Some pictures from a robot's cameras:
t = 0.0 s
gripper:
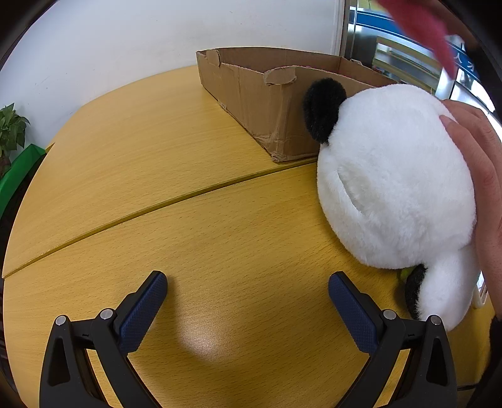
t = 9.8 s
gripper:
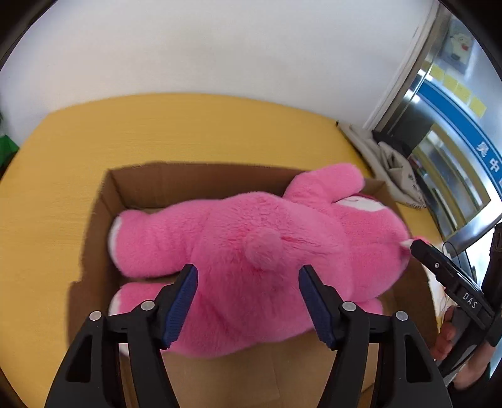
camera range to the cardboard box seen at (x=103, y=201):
166mm
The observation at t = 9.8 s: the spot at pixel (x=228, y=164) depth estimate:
210mm
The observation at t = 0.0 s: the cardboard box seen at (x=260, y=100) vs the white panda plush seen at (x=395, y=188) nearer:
the white panda plush
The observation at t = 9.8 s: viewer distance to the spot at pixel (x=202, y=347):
131mm
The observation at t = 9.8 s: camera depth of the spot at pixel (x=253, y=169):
223mm
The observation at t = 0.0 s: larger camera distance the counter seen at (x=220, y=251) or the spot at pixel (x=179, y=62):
the spot at pixel (x=179, y=62)
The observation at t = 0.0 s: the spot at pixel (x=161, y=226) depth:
134mm
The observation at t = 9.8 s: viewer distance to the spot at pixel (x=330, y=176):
218mm
